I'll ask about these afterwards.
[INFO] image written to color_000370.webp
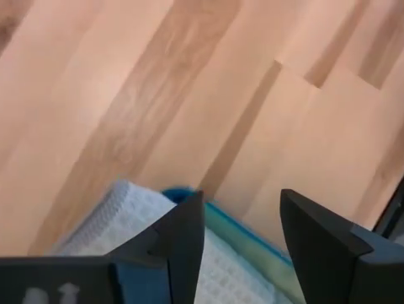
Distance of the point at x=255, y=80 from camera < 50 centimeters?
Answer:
Yes
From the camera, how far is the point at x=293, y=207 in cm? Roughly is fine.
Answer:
9 centimeters
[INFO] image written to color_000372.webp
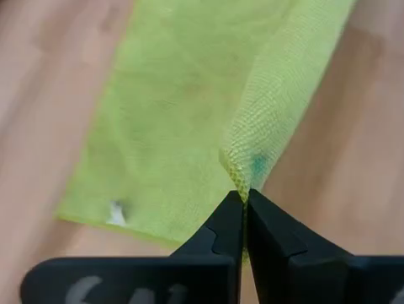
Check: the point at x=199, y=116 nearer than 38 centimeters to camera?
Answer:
Yes
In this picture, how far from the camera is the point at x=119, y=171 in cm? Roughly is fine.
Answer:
25 centimeters
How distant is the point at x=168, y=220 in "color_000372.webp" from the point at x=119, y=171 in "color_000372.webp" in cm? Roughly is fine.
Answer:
6 centimeters
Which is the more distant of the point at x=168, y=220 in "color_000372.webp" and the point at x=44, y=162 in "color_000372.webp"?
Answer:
The point at x=44, y=162 in "color_000372.webp"
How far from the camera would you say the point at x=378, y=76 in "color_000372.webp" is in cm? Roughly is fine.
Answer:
22 centimeters
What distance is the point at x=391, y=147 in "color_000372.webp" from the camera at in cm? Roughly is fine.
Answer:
20 centimeters
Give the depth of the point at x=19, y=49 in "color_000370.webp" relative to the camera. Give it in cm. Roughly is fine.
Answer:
21 centimeters
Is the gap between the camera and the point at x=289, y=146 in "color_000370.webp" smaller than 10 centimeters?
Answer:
No
